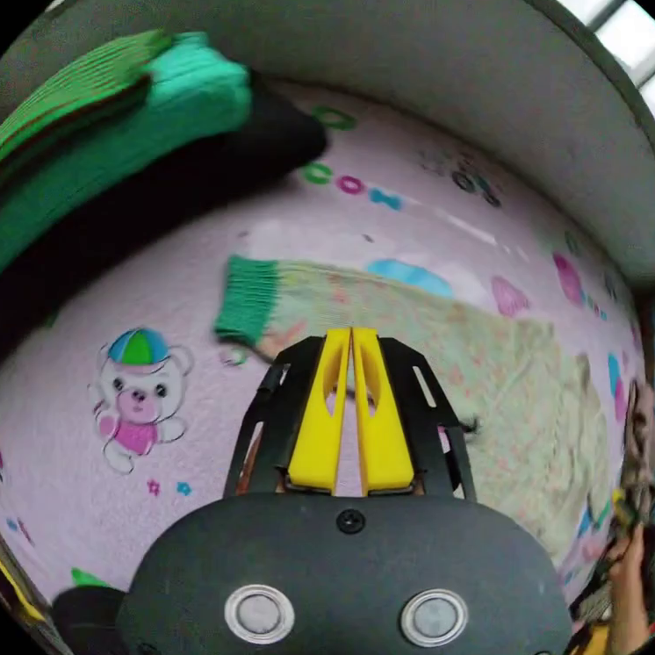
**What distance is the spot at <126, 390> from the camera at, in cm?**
17.7 centimeters

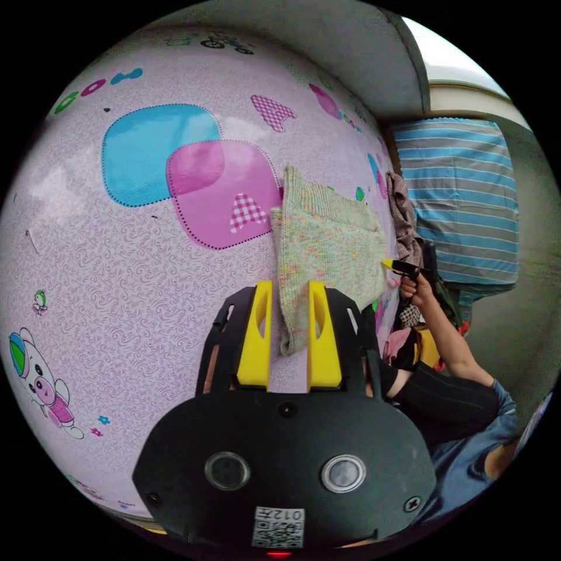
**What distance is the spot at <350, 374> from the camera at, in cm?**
6.3 centimeters

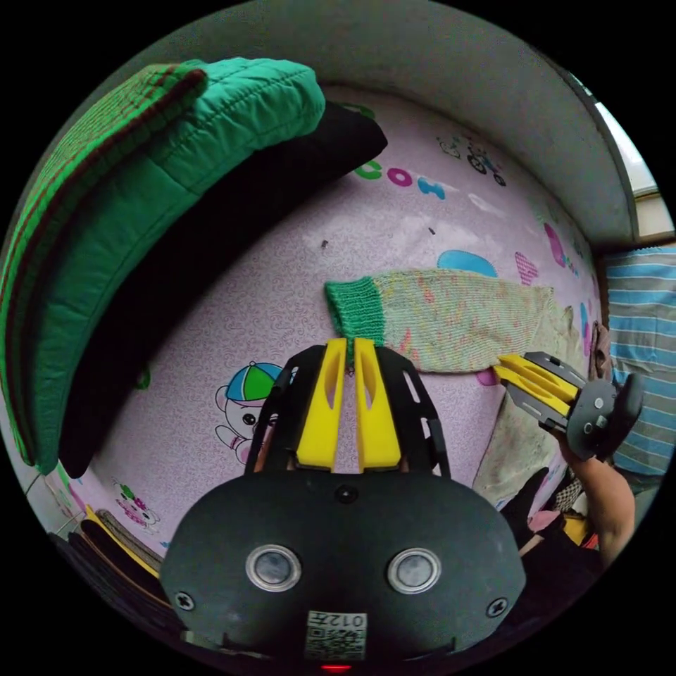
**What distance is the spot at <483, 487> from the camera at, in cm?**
23.0 centimeters

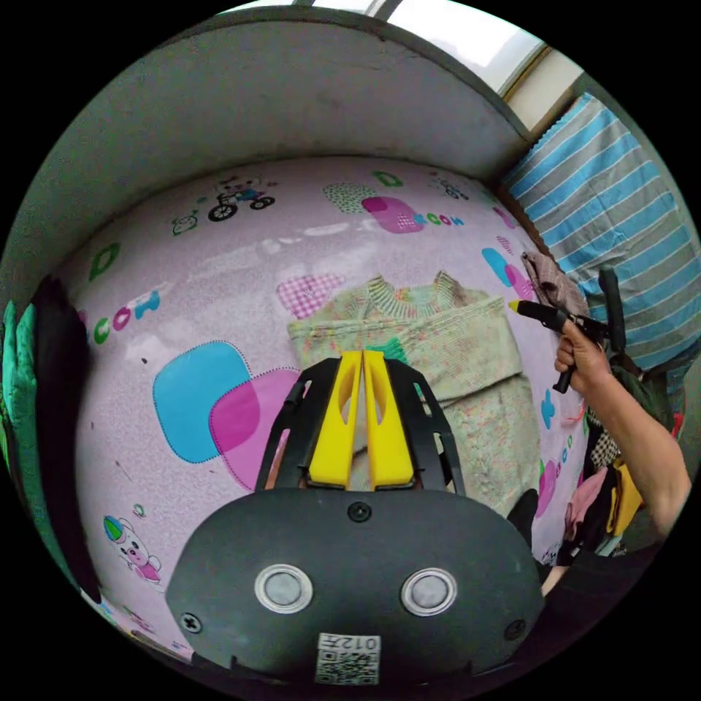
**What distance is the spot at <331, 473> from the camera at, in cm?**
6.2 centimeters

